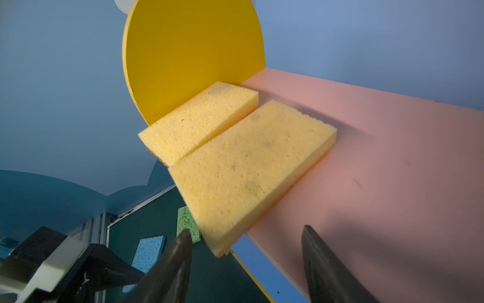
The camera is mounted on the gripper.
Dragging the light blue sponge at pixel <150, 246> to the right in the image: away from the centre or toward the centre?
Toward the centre.
To focus on the light blue sponge at pixel <150, 246> instead of the pale yellow sponge at pixel <232, 178>, should a photographer set the lens farther or nearer?
Farther.
Which way, right or left, should the robot turn its wrist to bring the light blue sponge at pixel <150, 246> to the middle of the picture?
Left.
When rendering a z-buffer whose values increase with distance from the camera, which has the smaller value, the pale yellow sponge at pixel <232, 178> or the light blue sponge at pixel <150, 246>?
The pale yellow sponge.
